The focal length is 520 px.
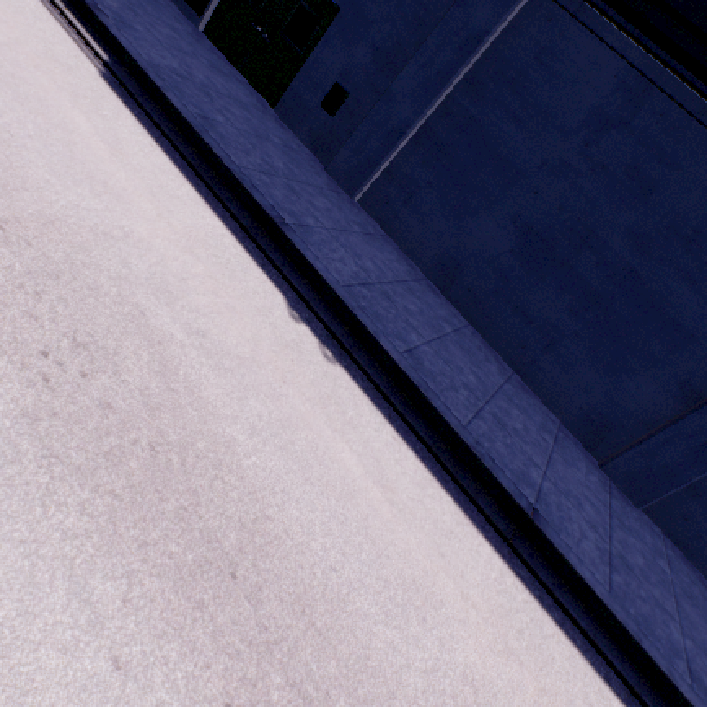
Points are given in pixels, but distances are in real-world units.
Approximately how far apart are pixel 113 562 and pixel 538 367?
29.9ft

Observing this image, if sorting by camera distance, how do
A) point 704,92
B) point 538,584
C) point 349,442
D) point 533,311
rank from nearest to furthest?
1. point 349,442
2. point 538,584
3. point 704,92
4. point 533,311

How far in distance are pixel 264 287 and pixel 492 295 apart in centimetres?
570

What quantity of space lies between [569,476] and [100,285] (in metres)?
7.37

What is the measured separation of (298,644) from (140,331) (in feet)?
8.70

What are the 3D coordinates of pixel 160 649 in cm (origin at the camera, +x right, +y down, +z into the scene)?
(-103, 157, 262)

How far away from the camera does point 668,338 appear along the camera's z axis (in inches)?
377

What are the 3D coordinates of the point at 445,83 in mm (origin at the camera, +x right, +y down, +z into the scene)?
(1638, -5021, 10166)

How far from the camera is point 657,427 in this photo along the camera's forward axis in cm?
978

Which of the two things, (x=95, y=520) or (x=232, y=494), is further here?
(x=232, y=494)

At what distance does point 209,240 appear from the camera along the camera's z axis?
6.12 m

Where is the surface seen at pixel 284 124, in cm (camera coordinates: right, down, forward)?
(-162, -514, 1174)

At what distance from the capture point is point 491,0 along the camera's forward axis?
967cm

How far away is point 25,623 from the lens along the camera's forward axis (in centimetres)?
224

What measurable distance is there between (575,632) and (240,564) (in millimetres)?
4333

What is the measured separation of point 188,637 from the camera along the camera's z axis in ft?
9.07

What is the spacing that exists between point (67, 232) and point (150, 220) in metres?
1.22

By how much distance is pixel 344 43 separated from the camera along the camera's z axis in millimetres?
11017

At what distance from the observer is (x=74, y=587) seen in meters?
2.50

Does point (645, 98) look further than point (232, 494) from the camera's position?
Yes

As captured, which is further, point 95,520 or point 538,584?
point 538,584

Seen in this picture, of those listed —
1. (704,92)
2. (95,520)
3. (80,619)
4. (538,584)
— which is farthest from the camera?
(704,92)

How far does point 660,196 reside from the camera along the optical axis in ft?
30.6
